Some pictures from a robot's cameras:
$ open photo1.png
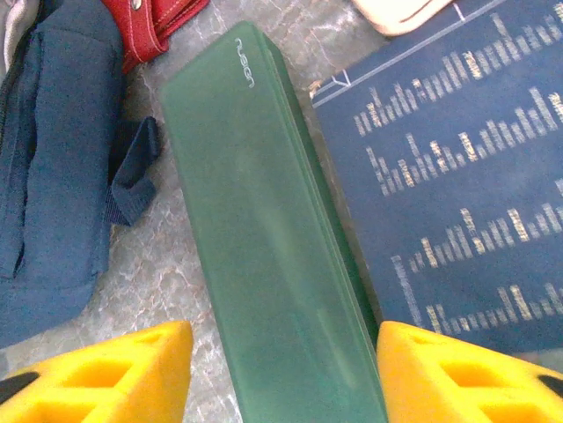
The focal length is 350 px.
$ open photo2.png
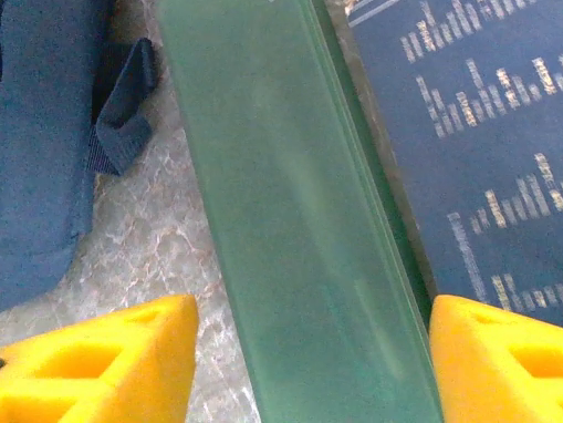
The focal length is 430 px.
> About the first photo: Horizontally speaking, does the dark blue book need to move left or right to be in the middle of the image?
left
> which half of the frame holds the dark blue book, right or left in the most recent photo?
right
